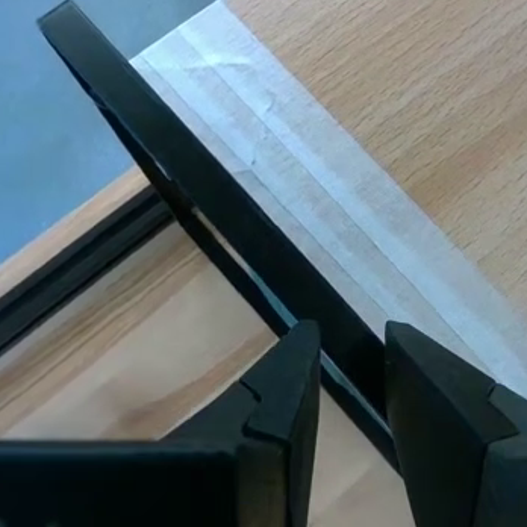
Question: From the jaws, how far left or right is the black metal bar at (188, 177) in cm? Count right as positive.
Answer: -4.0

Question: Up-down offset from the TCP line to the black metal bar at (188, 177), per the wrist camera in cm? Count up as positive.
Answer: 3.4

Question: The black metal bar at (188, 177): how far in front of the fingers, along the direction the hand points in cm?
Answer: 1.9

